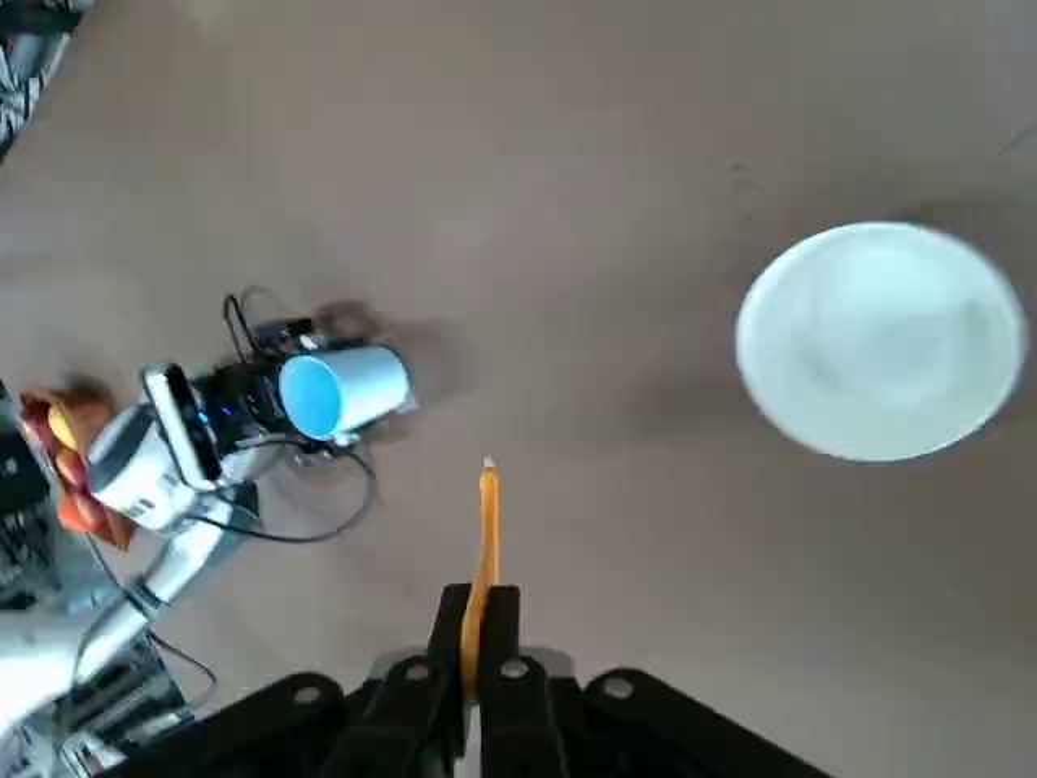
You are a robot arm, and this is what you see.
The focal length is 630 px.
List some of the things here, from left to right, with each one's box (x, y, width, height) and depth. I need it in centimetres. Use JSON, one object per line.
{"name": "wooden fruit bowl", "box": [19, 386, 117, 163], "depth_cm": 96.4}
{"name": "red fruit", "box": [19, 400, 41, 54], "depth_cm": 95.6}
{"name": "yellow fruit", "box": [47, 405, 31, 47], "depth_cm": 92.9}
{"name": "red fruit", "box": [55, 447, 32, 42], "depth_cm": 89.2}
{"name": "red fruit", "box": [71, 493, 36, 39], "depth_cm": 85.2}
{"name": "white plate", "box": [736, 222, 291, 240], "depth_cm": 32.8}

